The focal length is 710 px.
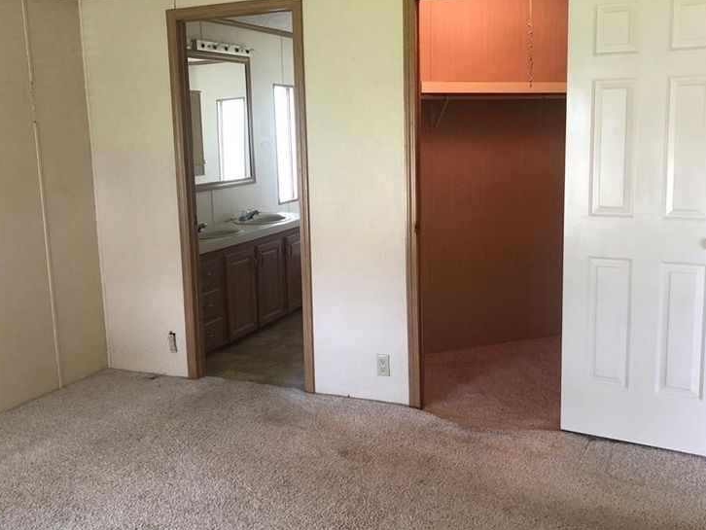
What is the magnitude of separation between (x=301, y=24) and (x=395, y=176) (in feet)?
3.02

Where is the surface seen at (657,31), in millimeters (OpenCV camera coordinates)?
(1256, -962, 2917)

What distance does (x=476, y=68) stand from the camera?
4305 mm

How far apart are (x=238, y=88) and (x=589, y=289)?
11.0ft

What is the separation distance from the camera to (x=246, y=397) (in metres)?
3.94

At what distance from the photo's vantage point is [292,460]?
3181 millimetres

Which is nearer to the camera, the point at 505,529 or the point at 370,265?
the point at 505,529

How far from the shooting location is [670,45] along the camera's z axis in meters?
2.90

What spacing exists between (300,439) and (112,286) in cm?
172

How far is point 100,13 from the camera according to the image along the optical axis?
4.06 meters

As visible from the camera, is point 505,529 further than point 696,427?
No

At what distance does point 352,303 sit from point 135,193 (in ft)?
4.87

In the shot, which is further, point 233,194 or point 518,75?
point 233,194

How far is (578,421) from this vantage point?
334cm

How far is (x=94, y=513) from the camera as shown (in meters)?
2.78

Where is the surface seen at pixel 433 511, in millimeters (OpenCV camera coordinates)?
(307, 943, 2741)

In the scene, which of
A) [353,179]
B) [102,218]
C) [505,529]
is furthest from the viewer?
[102,218]

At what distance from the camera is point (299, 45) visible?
3.62 metres

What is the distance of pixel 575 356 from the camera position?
10.8 ft

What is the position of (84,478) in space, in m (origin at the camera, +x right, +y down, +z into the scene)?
(-1.15, 0.92, 3.06)

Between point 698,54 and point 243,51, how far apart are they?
353 centimetres

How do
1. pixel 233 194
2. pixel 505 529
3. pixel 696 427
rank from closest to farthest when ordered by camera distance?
1. pixel 505 529
2. pixel 696 427
3. pixel 233 194

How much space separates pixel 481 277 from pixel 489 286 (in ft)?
0.30
